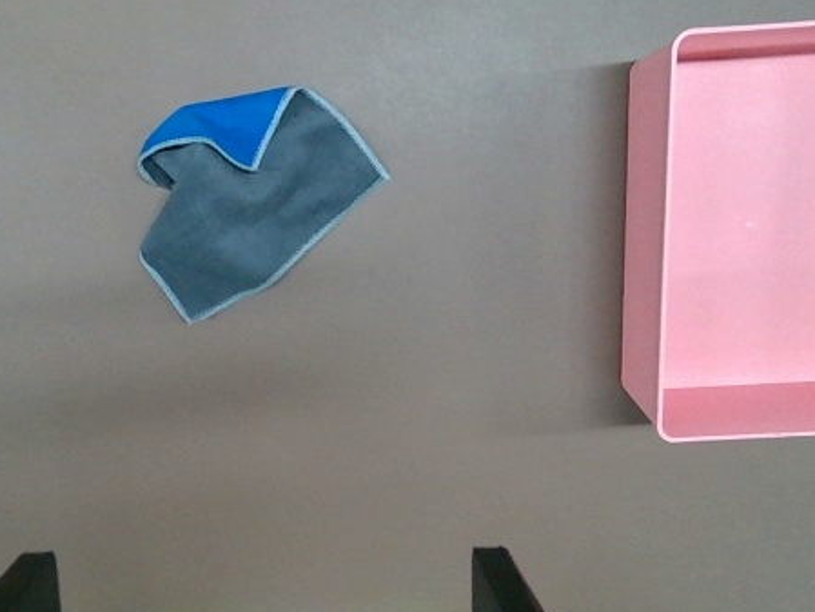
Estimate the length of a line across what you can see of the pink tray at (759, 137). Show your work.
Real span ~ 32.4 cm
Edges: (756, 26), (756, 436)
Span in pixels = 436 - 26 = 410 px
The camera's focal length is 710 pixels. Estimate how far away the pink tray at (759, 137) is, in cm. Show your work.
Distance from the camera = focal length * real span / span in pixels = 710 * 32.4 / 410 = 56.1 cm
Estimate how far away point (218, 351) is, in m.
0.677
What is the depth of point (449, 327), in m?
0.662
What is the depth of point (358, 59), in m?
0.615
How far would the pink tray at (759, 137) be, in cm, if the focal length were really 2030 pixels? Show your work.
Distance from the camera = focal length * real span / span in pixels = 2030 * 32.4 / 410 = 160.4 cm
